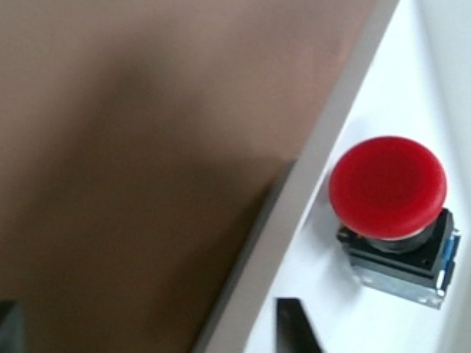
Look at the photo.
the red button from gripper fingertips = 0.09 metres
